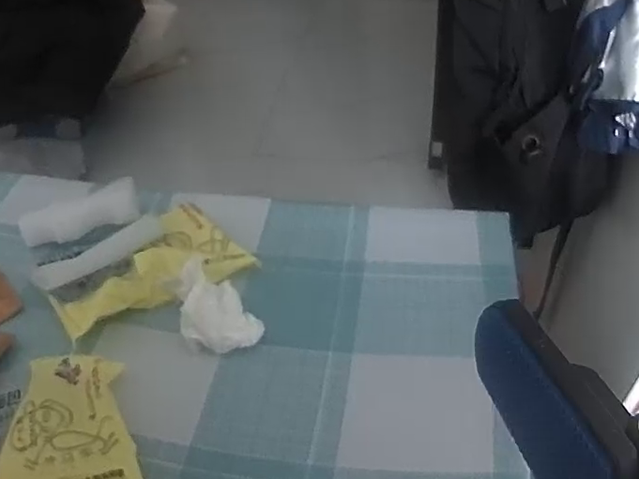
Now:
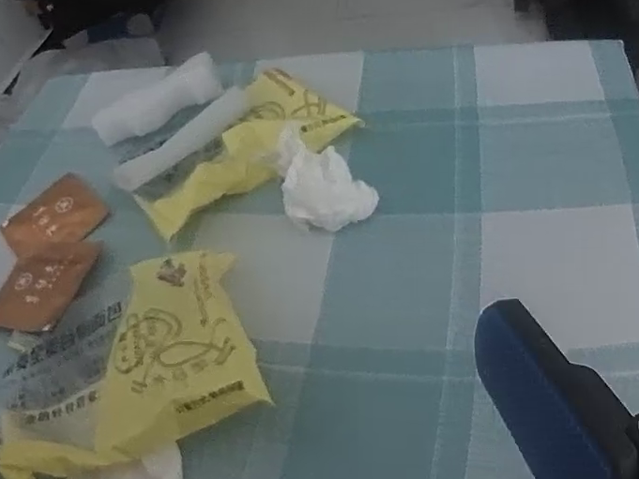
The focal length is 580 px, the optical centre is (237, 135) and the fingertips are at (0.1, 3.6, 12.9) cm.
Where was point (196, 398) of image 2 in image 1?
[81, 478]
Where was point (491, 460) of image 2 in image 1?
out of view
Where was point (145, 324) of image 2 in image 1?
[41, 412]
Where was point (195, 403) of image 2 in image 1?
out of view
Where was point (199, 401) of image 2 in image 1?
out of view
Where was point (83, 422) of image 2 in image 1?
out of view
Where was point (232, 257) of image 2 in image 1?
[122, 366]
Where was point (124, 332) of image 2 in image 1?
[21, 416]
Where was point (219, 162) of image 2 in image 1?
[127, 279]
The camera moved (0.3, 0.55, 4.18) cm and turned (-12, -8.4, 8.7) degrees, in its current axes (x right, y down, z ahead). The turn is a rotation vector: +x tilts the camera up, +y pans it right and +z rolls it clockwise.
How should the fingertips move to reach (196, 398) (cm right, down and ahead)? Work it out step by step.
Match in image 1: (81, 478)
Lens distortion: too large to triangulate
Estimated depth ≈ 19.6 cm
Right of the camera ≈ -1.5 cm
Down from the camera ≈ 9.6 cm
Offset = (right, down, depth) - fingertips = (-1.5, 9.6, 19.6) - (0.1, 3.6, 12.9) = (-1.6, 6.0, 6.7) cm
Between the fingers? no
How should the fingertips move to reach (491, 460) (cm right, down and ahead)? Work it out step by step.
Match in image 1: out of view, so can't triangulate
Estimated depth ≈ 17.3 cm
Right of the camera ≈ 9.3 cm
Down from the camera ≈ 11.9 cm
Offset = (right, down, depth) - fingertips = (9.3, 11.9, 17.3) - (0.1, 3.6, 12.9) = (9.2, 8.3, 4.4) cm
Between the fingers? no
